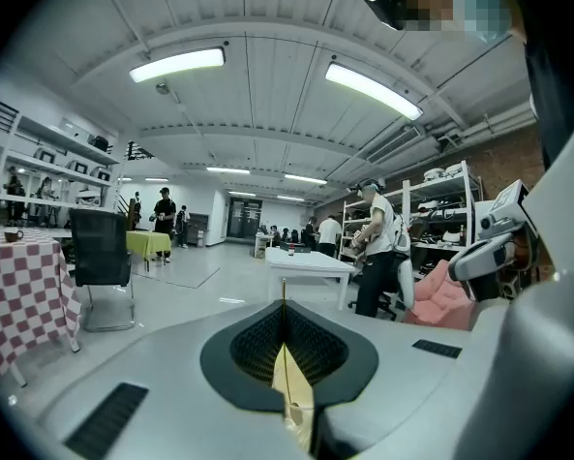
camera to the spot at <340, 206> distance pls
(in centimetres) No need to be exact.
It's about 493 centimetres away.
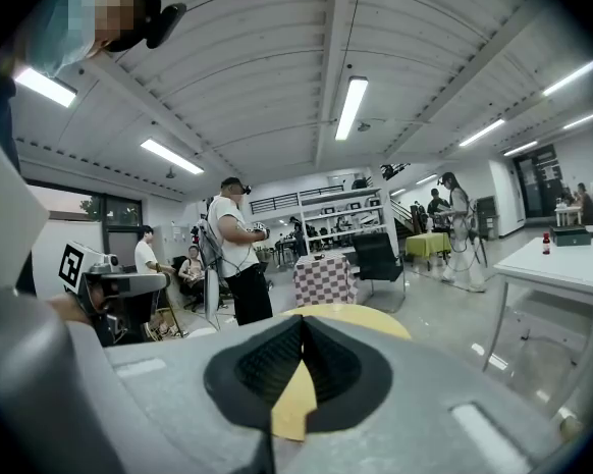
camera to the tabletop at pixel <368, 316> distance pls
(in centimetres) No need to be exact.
It's about 58 centimetres away.
